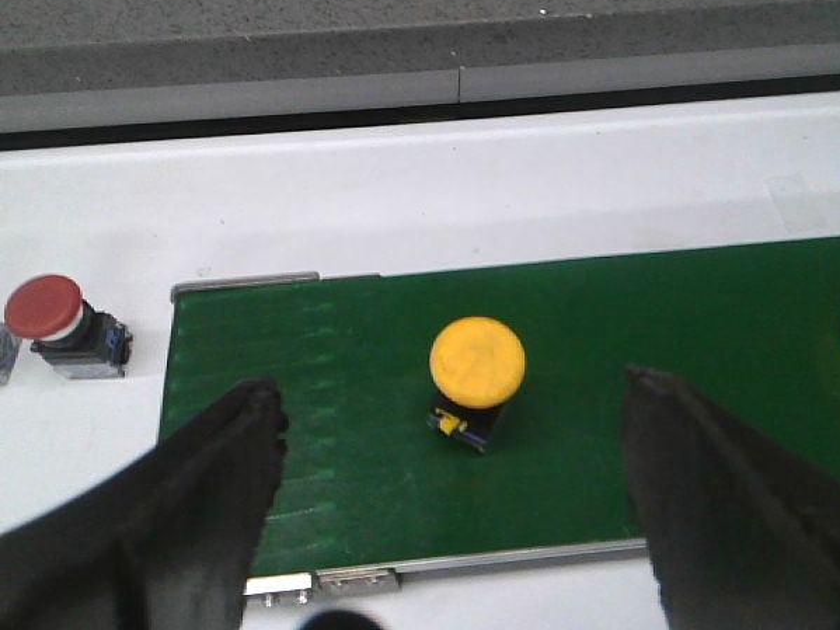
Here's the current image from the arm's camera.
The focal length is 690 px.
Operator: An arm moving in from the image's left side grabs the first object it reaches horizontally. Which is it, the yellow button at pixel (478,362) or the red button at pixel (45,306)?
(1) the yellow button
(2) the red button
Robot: 2
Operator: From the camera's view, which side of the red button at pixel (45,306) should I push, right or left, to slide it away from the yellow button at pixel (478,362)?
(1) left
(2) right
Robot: 2
